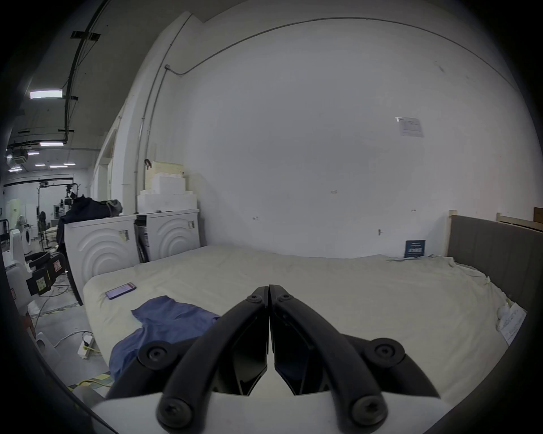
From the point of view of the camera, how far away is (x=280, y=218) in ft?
4.201

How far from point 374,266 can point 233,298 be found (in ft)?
2.617

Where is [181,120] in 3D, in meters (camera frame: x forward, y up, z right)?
(1.693, 1.315, -1.215)

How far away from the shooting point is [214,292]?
2.061 ft

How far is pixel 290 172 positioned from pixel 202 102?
150.6 cm

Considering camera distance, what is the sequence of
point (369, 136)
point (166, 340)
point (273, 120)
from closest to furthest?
point (166, 340) → point (369, 136) → point (273, 120)

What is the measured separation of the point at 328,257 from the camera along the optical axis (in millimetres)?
1141

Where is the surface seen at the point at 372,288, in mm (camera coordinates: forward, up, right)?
(580, -314, 447)

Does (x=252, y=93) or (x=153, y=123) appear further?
(x=153, y=123)

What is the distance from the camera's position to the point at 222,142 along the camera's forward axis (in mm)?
1448

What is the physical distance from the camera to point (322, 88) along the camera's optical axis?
1019mm

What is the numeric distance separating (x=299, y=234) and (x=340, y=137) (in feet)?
2.661

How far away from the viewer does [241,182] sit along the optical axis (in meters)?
1.398

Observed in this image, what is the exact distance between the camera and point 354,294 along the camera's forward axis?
56.3 cm

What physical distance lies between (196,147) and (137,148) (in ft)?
2.833

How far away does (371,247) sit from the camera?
101.3 cm

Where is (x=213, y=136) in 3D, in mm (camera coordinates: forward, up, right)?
(1497, 859, -624)

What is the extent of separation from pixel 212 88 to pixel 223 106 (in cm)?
43.3

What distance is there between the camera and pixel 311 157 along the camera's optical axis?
3.722 feet

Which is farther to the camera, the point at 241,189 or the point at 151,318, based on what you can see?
the point at 241,189

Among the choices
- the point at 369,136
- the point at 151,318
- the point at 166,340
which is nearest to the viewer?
the point at 166,340

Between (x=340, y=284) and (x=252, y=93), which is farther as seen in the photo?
(x=252, y=93)

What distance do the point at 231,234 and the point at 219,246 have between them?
0.559ft
